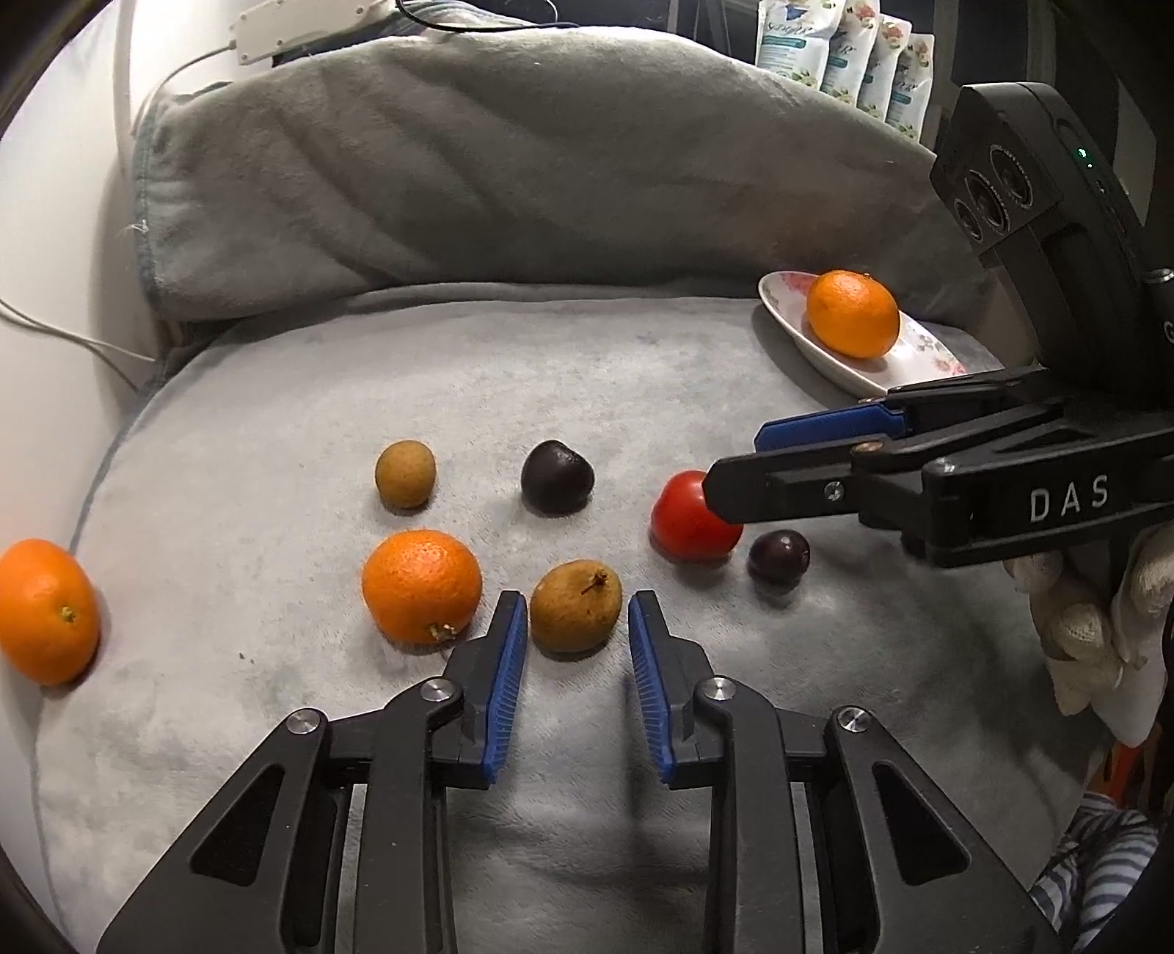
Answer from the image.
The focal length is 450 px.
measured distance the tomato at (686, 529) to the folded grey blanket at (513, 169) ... 23 centimetres
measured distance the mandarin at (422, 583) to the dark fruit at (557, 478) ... 7 centimetres
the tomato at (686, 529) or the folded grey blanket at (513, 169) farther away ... the folded grey blanket
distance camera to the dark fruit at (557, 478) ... 16 centimetres
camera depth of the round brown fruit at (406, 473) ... 16 centimetres
